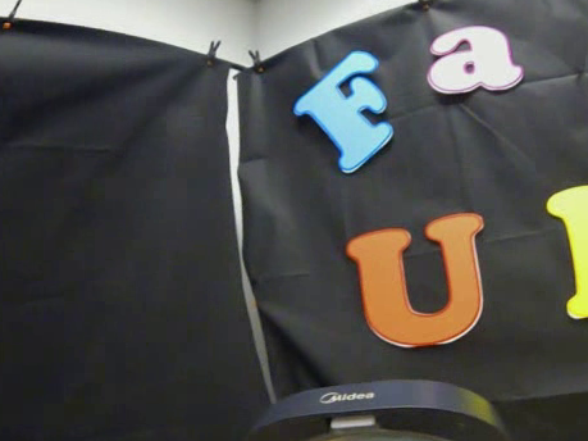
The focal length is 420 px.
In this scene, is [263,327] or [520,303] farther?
[263,327]

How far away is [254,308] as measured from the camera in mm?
1042

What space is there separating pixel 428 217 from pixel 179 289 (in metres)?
0.59

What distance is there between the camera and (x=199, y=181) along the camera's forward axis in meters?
1.04

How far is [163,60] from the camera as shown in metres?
1.03

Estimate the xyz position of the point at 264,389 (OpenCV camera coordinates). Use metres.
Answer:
(-0.095, 0.491, 0.987)

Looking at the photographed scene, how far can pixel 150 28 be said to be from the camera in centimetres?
157.2

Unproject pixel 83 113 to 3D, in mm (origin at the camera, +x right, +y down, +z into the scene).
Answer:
(-510, -298, 853)

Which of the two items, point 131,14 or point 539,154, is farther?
point 131,14

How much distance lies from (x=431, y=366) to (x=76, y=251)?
2.588ft

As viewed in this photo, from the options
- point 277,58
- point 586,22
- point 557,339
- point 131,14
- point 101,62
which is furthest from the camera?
point 131,14

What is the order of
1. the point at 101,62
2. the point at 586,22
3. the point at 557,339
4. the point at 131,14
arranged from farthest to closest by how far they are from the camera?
1. the point at 131,14
2. the point at 101,62
3. the point at 586,22
4. the point at 557,339

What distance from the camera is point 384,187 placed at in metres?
0.90

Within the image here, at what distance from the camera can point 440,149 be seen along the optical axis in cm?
84.1

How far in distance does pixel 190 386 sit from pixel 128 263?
34.7 centimetres

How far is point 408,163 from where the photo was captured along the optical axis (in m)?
0.88

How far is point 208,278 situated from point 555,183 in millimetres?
814

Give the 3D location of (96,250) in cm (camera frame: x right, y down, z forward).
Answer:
(-43.7, 5.8, 82.4)

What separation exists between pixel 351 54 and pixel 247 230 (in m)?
0.61

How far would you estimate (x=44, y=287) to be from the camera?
28.54 inches

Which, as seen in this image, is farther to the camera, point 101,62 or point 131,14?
point 131,14

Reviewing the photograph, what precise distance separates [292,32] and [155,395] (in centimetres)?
168.9

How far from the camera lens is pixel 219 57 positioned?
1.17m
